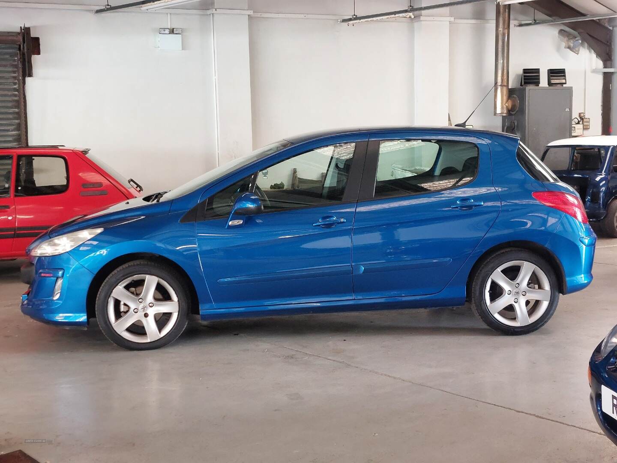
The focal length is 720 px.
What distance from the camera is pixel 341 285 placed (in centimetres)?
482

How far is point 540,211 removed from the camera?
16.2 ft

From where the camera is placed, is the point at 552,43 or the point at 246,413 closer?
the point at 246,413

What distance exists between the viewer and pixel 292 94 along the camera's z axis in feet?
41.3

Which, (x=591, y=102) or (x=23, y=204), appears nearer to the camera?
(x=23, y=204)

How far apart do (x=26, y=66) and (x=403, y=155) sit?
24.7 feet

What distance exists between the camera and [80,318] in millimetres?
4688

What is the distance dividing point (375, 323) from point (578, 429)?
2.21m

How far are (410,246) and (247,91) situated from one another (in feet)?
24.9

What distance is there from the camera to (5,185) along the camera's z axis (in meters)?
7.23

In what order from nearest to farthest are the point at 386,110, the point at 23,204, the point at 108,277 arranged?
the point at 108,277 → the point at 23,204 → the point at 386,110

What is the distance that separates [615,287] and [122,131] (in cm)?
776

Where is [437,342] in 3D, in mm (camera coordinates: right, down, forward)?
(889, 765, 4949)

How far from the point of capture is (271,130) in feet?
41.2

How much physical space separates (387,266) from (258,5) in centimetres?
846

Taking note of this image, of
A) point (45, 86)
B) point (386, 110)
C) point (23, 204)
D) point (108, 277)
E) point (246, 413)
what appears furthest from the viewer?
point (386, 110)

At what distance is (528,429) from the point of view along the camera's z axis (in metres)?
3.40

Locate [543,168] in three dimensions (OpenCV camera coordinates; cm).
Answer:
(169, -45, 515)

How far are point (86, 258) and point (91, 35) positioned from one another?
739 cm

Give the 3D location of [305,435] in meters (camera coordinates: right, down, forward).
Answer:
(-0.01, 0.96, 3.38)

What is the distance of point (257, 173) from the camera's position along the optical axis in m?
4.86

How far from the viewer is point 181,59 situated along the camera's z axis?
457 inches

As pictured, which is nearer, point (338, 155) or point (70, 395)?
point (70, 395)
